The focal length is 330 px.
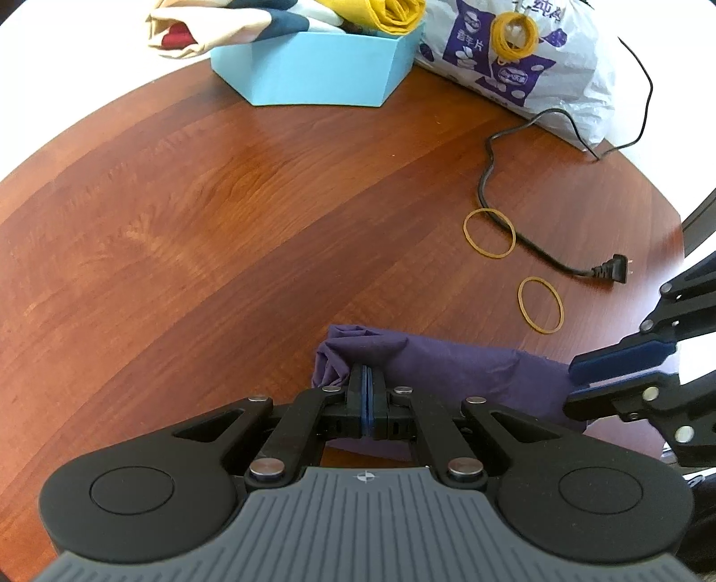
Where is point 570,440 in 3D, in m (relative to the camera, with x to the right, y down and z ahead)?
(0.047, 0.035, 0.063)

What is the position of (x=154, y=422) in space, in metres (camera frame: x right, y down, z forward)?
(-0.117, 0.072, 0.148)

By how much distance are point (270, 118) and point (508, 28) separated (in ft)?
0.859

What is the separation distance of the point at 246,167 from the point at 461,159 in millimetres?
197

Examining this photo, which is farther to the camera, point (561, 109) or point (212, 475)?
point (561, 109)

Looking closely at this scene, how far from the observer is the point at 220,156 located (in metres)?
0.248

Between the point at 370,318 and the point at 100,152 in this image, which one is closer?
the point at 370,318

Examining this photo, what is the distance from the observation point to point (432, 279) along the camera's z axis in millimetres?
226

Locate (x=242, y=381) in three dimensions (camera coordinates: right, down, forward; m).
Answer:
(-0.068, 0.049, 0.171)

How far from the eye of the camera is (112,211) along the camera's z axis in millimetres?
204

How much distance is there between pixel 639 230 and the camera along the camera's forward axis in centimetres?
32.9

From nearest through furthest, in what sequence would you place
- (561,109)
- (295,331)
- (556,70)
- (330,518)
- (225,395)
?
(330,518)
(225,395)
(295,331)
(556,70)
(561,109)

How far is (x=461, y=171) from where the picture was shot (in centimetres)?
29.1

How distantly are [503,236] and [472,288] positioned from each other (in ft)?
0.217

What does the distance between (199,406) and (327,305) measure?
9.7cm

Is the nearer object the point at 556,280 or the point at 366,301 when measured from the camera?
the point at 366,301

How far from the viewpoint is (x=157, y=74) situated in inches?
11.72

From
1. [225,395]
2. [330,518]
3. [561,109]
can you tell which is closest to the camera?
[330,518]

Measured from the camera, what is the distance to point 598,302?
0.818ft

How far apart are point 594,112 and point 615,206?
0.132 m

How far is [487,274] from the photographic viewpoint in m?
0.237

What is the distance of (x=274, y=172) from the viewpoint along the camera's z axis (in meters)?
0.248

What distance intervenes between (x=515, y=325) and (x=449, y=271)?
0.061 m
